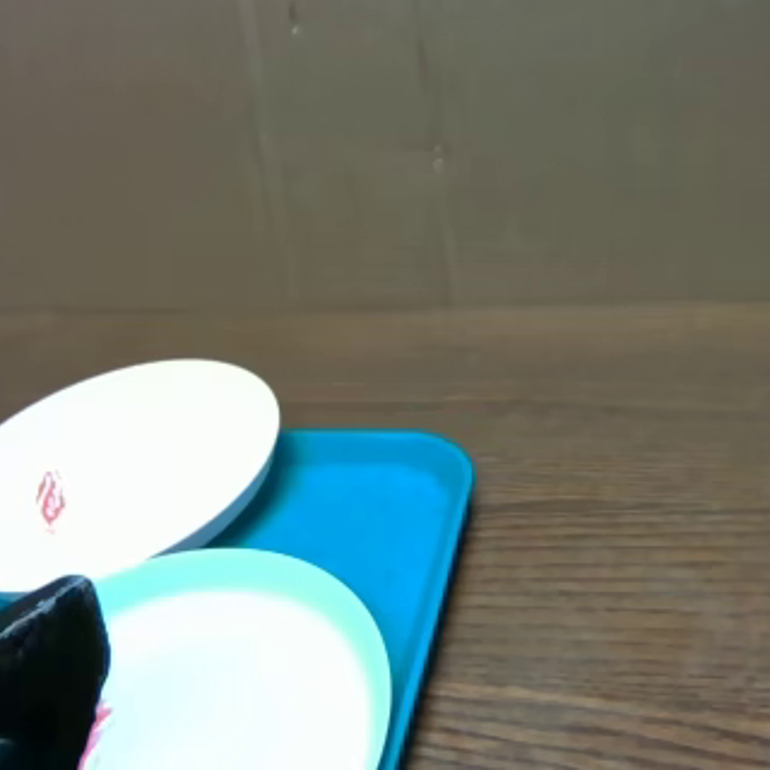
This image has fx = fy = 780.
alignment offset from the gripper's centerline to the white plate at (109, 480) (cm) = left 21.1, down 19.0
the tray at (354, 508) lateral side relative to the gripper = left
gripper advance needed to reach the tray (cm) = 26.6
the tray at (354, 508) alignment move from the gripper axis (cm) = left 6.5, down 18.5
